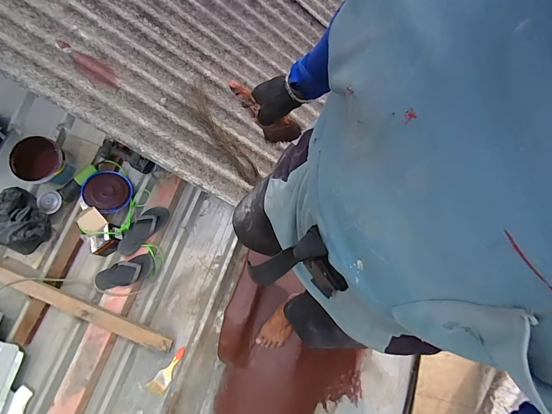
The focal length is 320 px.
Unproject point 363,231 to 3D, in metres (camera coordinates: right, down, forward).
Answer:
(0.067, 0.019, 0.264)

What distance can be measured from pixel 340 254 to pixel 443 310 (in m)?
0.092

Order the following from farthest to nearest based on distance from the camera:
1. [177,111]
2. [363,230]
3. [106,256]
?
1. [106,256]
2. [177,111]
3. [363,230]

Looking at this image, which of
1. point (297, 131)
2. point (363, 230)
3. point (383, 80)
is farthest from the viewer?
point (297, 131)

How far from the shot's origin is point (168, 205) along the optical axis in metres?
1.457

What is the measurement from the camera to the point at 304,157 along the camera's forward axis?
0.434 m

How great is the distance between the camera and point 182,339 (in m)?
1.423

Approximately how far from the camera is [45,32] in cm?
90.4

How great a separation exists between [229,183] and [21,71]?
0.709 metres

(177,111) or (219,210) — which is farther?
(219,210)

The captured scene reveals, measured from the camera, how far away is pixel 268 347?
4.033 feet

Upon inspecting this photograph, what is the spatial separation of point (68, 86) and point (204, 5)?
624mm

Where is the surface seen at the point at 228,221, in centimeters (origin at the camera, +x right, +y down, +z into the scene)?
(-23.1, 6.7, 152.4)

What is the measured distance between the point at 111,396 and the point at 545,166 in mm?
1734

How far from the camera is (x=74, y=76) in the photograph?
0.931 meters

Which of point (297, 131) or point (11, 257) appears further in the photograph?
point (11, 257)

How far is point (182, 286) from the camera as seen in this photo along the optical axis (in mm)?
1473

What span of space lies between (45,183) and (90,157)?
0.250 m

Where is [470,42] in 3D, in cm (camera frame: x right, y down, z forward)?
(8.2, -7.1, 14.2)

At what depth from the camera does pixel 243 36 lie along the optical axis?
1267mm

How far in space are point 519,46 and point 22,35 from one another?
1.218m

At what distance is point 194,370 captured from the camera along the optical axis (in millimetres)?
1383
